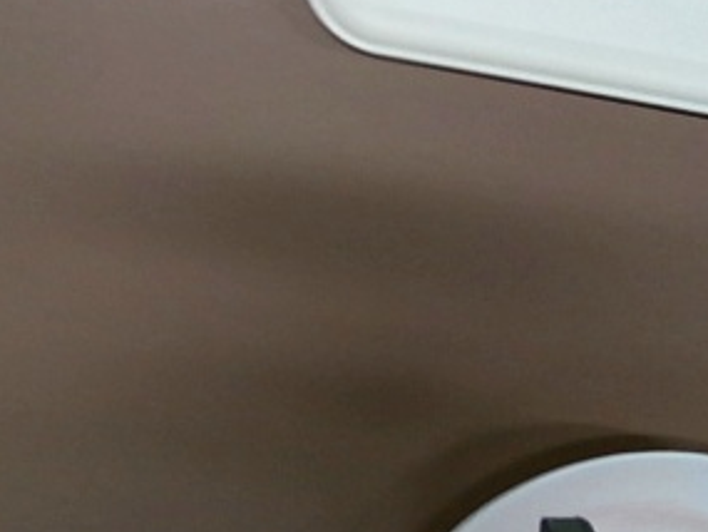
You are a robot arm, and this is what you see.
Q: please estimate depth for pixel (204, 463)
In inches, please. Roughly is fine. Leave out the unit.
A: 16
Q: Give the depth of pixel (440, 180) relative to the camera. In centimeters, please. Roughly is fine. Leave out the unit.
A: 39
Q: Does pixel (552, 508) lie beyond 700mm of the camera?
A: no
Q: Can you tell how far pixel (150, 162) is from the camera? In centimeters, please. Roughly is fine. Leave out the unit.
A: 38
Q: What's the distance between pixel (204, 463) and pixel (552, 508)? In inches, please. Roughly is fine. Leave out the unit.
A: 6
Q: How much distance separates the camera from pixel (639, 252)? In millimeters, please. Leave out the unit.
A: 400
